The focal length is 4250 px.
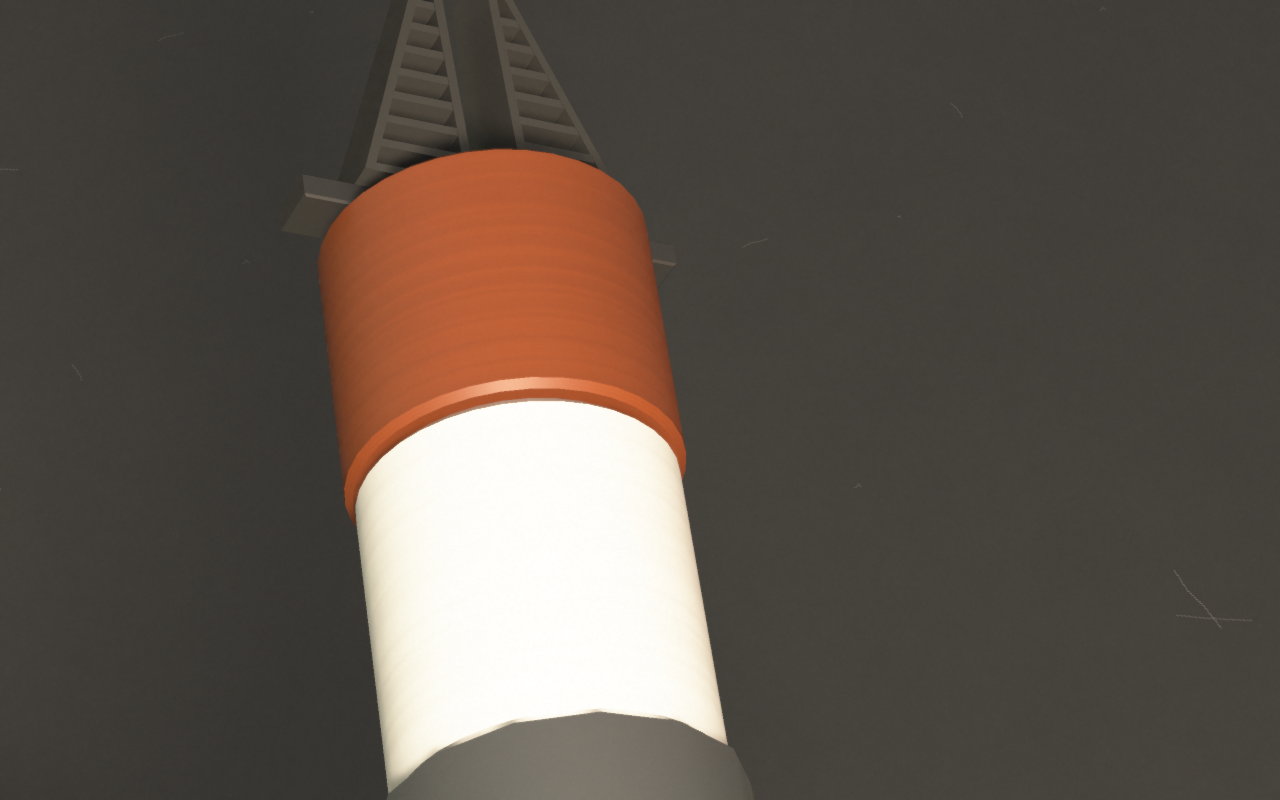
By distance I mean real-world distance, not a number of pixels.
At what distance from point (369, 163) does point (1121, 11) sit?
1.396 metres

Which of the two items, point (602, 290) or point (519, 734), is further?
point (602, 290)

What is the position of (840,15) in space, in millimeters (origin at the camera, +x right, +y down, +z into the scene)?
(106, -204, 2249)

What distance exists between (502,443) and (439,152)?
0.091 m

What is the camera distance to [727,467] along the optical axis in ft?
6.823

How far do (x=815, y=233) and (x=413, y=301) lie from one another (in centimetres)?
130.4

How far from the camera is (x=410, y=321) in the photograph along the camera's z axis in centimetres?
86.7

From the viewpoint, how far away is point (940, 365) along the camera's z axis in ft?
6.939

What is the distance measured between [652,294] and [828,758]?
1110 millimetres

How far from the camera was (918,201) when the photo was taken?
2.176 m

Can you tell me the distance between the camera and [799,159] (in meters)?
2.192

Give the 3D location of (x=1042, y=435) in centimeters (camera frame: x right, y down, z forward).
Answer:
(19.8, 1.7, 209.0)

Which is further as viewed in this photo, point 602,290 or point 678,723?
point 602,290

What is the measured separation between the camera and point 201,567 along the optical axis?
2047mm

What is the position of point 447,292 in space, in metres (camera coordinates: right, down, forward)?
(-0.039, -0.022, 0.866)

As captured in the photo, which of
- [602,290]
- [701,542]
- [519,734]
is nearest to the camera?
[519,734]

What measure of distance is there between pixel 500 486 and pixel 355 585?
1208 millimetres

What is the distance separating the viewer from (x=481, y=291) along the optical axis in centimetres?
86.5

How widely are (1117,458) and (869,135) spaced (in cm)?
23.5

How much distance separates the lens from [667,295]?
214.1cm

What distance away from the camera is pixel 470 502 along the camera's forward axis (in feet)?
2.753

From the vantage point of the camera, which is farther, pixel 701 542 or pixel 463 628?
pixel 701 542

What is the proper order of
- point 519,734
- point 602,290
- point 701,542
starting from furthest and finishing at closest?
point 701,542, point 602,290, point 519,734
